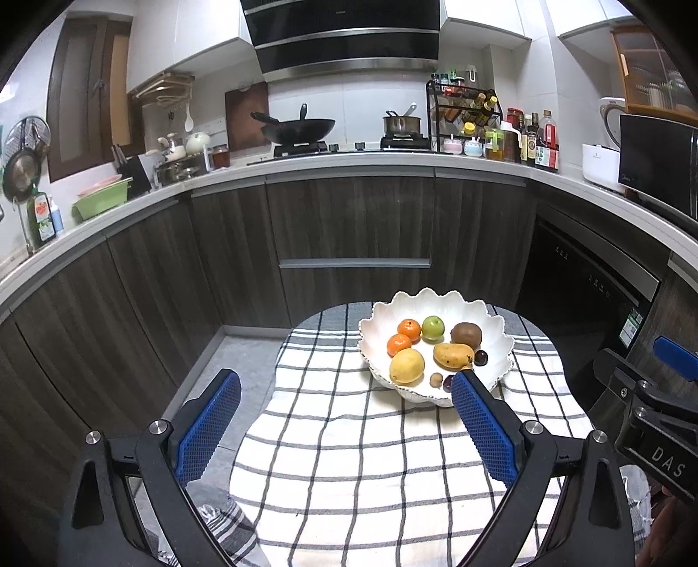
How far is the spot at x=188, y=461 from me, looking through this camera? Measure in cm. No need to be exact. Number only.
6
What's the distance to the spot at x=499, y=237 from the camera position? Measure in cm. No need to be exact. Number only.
88
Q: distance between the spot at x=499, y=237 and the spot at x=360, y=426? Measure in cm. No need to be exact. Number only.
86
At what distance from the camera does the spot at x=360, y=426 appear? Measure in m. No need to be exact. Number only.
0.37
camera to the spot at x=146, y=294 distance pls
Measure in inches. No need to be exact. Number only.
30
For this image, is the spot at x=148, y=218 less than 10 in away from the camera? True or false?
False.
